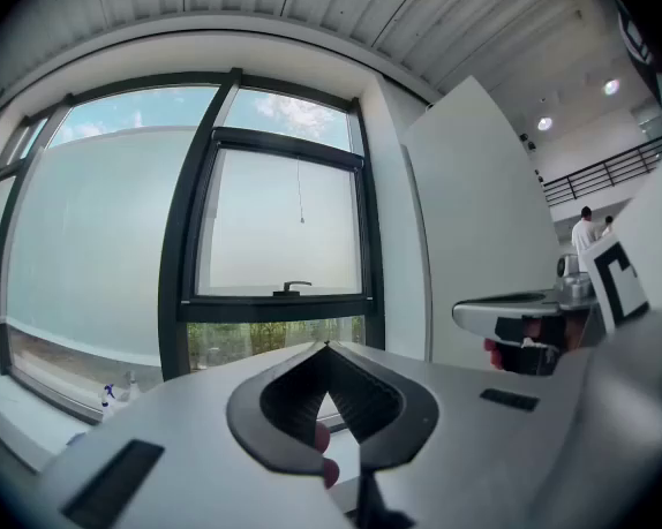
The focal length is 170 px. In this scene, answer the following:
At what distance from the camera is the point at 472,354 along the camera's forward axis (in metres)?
0.420

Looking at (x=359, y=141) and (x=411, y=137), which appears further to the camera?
(x=359, y=141)

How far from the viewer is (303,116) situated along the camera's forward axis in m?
0.978

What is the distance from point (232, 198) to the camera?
0.724 meters

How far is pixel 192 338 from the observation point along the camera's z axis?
0.592 metres

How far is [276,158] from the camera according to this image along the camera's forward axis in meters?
0.838

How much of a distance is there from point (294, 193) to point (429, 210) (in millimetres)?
645

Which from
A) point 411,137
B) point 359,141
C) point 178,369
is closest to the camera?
point 178,369

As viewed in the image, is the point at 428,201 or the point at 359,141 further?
the point at 359,141

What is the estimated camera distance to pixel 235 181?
0.738 meters

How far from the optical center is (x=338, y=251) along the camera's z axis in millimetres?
914

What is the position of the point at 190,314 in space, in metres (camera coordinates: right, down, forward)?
(-0.544, 0.197, 0.552)

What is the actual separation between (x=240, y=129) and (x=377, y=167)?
0.773 meters

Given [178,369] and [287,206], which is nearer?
[178,369]

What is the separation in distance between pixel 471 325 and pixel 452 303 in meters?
0.470

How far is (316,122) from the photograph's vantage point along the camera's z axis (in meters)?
1.011

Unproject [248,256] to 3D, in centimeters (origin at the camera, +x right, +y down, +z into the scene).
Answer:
(-36.7, -3.6, 72.7)

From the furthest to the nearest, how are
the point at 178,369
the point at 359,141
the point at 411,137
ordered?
the point at 359,141 → the point at 411,137 → the point at 178,369

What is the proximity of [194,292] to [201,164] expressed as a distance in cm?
55.9

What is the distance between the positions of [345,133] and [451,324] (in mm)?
1349

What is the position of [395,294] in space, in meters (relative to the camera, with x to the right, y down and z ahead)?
(0.301, 0.141, 0.789)

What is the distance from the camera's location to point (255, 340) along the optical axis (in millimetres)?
708

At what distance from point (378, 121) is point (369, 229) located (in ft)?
2.301
